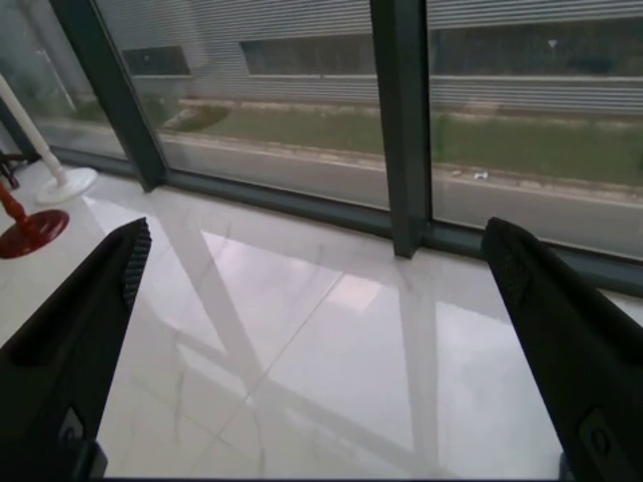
| the surface at (129, 26) distance from lens (cm) | 201 |
| the surface at (489, 293) depth estimate (cm) | 148 |
| measured distance the surface at (52, 204) to the surface at (489, 293) (cm) | 261 |
| the surface at (129, 26) distance from the surface at (172, 204) (cm) | 89 |
| the surface at (505, 39) to the surface at (148, 119) straight line (cm) | 189 |
| farthest of the surface at (394, 384) and the surface at (172, 204) | surface at (172, 204) |
| distance camera to the surface at (148, 119) (cm) | 240 |
